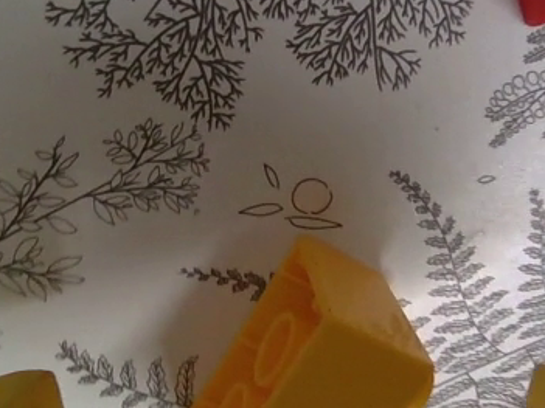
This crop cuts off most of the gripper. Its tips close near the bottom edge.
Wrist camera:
[INFO] depth to the orange-yellow brick at (325,366) (centimeters): 8.7
[INFO] sideways move to the orange-yellow brick at (325,366) (centimeters): 0.4 to the right
[INFO] the orange-yellow brick at (325,366) up/down from approach axis (gripper frame) (centimeters): 0.9 up
